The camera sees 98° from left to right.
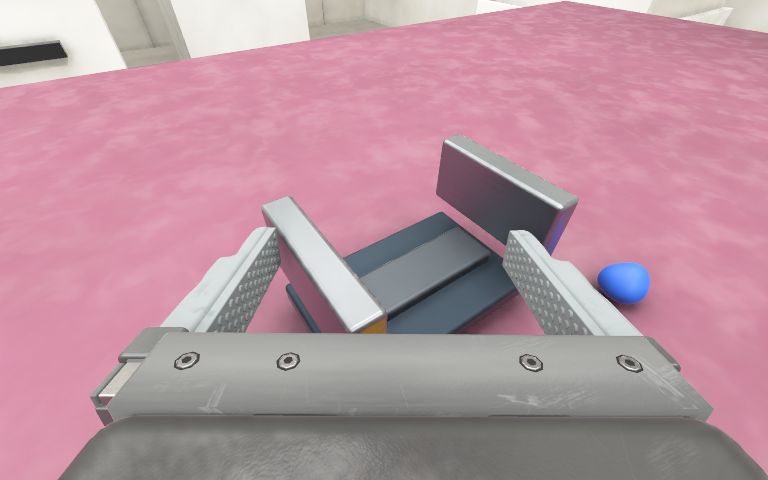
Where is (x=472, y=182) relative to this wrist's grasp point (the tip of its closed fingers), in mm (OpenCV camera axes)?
(55, -42, 59)

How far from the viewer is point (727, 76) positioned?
0.594m

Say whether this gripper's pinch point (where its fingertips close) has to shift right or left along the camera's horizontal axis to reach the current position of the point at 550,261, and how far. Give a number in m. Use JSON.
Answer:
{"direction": "right", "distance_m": 0.062}

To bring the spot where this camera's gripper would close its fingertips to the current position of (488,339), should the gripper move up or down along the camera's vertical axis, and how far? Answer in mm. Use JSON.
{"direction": "down", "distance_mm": 19}

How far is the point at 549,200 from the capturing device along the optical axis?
18.1cm

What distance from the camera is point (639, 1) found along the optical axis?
126.9 cm

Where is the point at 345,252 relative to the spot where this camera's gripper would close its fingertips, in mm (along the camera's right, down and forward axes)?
(-36, 7, 108)

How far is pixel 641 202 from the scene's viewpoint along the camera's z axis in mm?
323

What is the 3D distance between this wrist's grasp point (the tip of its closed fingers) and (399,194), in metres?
0.174

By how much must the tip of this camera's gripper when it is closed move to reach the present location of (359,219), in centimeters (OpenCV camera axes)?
(-2.7, -2.2, 13.8)

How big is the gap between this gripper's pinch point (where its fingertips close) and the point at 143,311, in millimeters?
188

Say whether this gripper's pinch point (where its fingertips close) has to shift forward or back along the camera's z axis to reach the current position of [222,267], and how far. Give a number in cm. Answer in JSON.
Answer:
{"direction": "back", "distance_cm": 4.0}

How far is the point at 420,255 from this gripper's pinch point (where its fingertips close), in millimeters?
68

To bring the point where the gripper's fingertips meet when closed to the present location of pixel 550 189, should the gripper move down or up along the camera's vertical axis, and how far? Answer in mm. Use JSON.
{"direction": "up", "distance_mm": 32}

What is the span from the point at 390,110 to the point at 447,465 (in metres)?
0.481

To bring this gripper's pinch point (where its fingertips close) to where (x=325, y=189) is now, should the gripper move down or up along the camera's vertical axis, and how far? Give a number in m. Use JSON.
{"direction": "up", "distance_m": 0.054}

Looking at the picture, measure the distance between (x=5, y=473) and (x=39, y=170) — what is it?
329 mm

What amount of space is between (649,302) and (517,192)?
140mm

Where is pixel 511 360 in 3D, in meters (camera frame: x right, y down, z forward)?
(0.027, 0.025, 0.070)

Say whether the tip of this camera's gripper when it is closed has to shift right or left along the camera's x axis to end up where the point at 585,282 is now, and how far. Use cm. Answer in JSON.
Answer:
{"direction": "right", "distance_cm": 6.8}
